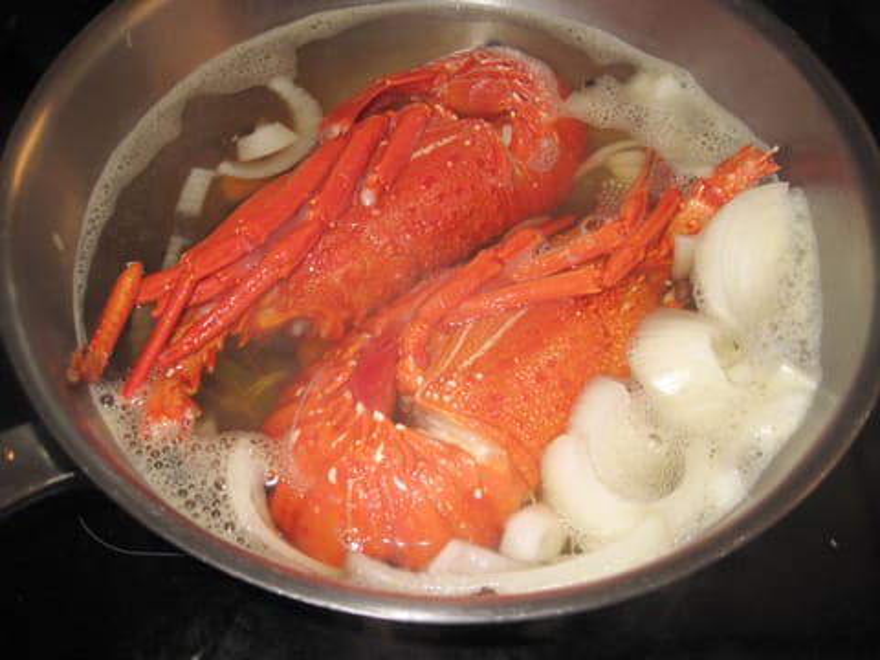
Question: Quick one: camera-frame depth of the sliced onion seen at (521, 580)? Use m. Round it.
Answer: 0.39 m

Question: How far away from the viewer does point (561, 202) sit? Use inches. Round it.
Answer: 19 in

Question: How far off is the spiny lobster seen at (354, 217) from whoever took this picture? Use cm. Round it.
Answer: 45 cm

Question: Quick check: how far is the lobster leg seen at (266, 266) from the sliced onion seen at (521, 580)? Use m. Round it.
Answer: 0.12 m

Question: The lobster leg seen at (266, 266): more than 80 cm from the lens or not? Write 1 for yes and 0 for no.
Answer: 0

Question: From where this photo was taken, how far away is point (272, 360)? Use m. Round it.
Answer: 0.43 m

